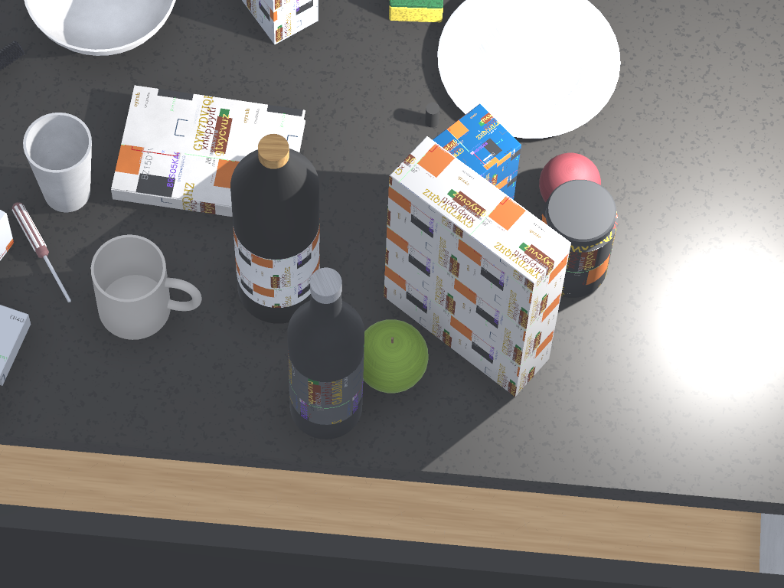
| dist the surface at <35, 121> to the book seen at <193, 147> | 0.18 meters |
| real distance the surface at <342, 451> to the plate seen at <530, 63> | 0.51 meters |
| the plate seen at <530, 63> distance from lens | 2.91 meters |
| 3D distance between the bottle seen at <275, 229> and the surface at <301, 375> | 0.15 meters |
